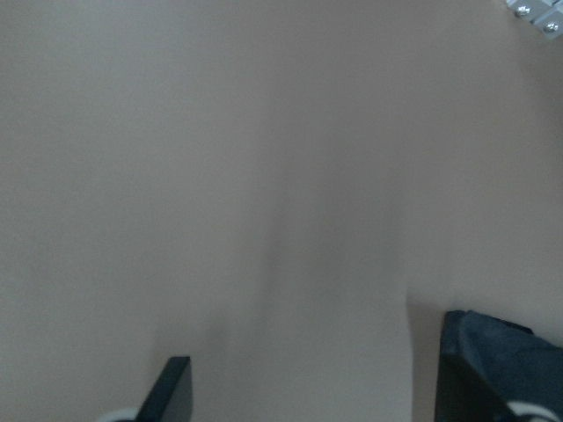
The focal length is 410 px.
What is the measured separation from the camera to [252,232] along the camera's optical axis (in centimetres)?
22.0

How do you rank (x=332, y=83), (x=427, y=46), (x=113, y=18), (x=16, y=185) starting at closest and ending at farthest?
(x=16, y=185), (x=113, y=18), (x=332, y=83), (x=427, y=46)

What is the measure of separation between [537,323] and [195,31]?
11.59 inches

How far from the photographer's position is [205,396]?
0.641 ft

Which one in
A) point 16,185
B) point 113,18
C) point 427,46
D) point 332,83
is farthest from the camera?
point 427,46

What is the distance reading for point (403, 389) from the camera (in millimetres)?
234

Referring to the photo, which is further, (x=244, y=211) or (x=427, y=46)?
(x=427, y=46)

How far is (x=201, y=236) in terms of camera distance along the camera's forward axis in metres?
0.210

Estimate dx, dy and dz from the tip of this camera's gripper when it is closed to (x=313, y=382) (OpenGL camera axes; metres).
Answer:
(0.003, -0.033, -0.055)

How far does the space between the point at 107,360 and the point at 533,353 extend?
23.7 cm

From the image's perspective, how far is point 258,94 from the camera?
0.238 metres

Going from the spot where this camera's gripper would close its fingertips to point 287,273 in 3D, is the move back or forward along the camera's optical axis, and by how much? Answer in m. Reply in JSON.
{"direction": "forward", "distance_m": 0.062}

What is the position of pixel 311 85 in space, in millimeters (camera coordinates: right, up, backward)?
(16, 77, -252)

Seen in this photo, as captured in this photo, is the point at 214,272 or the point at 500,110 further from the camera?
the point at 500,110

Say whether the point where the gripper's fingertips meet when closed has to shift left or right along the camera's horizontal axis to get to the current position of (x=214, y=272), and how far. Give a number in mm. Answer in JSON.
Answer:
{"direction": "left", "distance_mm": 48}

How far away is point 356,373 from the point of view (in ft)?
0.741

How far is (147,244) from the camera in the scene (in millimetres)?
200

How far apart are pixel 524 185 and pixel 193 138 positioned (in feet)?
0.797

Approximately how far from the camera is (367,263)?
9.52 inches

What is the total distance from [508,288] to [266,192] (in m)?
0.181

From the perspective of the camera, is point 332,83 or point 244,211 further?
point 332,83

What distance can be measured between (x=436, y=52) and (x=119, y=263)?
0.256 metres

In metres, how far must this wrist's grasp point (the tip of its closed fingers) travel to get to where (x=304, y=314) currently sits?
0.061

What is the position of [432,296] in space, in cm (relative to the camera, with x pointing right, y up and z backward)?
(9.2, -5.4, -25.4)

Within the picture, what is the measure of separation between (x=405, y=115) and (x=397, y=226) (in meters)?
0.077

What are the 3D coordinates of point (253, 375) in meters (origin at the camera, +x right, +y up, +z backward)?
(-0.016, -0.084, -0.206)

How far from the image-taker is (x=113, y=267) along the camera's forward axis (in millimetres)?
192
